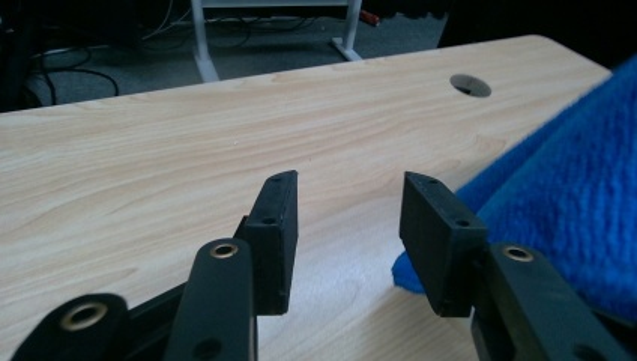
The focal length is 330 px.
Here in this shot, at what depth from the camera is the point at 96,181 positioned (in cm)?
22.5

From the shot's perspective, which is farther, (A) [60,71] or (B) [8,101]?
(A) [60,71]

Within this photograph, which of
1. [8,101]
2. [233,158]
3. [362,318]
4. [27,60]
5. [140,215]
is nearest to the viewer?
[362,318]

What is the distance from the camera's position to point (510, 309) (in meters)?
0.06

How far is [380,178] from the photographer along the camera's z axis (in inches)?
10.34

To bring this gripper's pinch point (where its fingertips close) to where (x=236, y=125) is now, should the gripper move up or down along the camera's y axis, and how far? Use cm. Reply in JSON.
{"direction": "up", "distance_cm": 5.5}

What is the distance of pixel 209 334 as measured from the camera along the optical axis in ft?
0.16

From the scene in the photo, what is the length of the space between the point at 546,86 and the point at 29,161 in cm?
53.3

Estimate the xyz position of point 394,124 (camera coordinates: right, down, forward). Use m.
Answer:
(0.072, -0.054, 0.313)

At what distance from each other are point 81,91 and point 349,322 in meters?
1.49

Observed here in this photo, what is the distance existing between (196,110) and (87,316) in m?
0.26

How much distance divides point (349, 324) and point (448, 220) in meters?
0.13

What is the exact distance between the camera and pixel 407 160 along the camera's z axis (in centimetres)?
28.1

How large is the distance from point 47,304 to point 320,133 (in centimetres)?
21.6

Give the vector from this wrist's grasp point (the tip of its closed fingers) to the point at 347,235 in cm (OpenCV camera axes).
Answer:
(1.0, 3.0, 10.9)

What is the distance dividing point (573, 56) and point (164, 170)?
1.891 ft

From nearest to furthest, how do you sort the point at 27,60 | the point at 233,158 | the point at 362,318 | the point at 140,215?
1. the point at 362,318
2. the point at 140,215
3. the point at 233,158
4. the point at 27,60

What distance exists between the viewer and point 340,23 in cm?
201.4

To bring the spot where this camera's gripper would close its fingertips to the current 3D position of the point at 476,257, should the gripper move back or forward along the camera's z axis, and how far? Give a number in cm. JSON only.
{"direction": "back", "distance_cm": 4.0}

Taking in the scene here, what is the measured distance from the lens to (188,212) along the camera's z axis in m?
0.22

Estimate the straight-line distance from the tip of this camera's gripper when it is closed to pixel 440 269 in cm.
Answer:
4.3

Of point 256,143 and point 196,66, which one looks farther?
point 196,66

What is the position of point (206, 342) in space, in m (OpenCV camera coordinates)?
(-0.017, 0.024, 0.048)

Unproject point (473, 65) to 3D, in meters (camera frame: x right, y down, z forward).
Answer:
(0.201, -0.149, 0.420)

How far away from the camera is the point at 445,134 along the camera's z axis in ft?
1.02

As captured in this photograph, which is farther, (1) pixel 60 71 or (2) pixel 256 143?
(1) pixel 60 71

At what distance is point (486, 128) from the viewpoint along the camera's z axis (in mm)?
327
